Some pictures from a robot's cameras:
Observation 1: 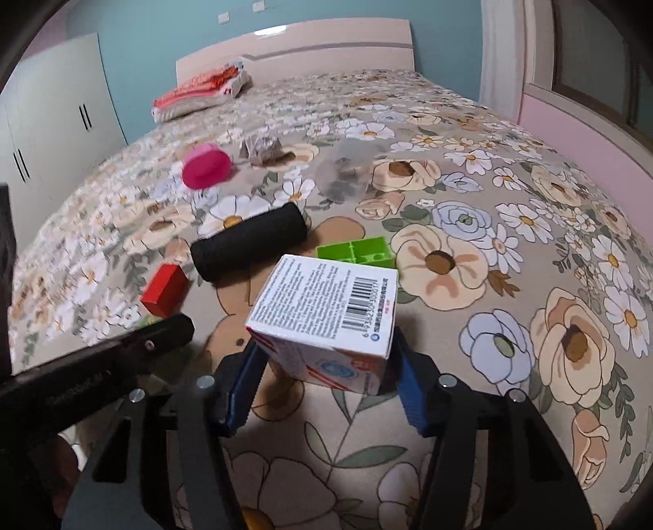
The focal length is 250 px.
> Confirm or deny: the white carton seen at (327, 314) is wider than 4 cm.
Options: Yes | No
Yes
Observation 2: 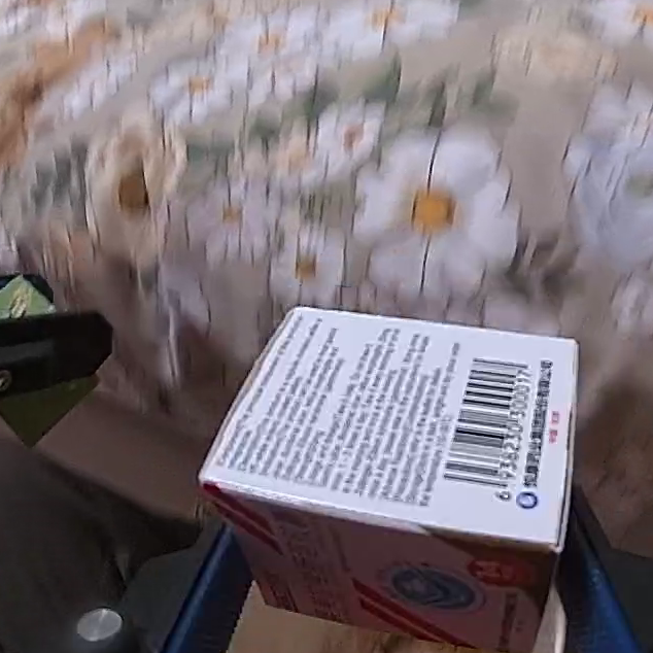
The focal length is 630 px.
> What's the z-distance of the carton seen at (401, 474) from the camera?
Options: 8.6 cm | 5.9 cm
8.6 cm
